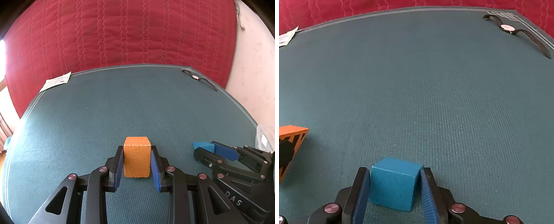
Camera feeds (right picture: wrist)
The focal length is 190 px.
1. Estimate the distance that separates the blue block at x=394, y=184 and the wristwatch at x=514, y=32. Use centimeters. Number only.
34.2
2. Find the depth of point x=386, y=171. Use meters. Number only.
0.112
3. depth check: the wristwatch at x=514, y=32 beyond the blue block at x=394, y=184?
yes
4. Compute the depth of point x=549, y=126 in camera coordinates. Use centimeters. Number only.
15.4
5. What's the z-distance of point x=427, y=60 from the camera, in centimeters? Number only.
24.1
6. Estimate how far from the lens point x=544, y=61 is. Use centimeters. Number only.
24.1
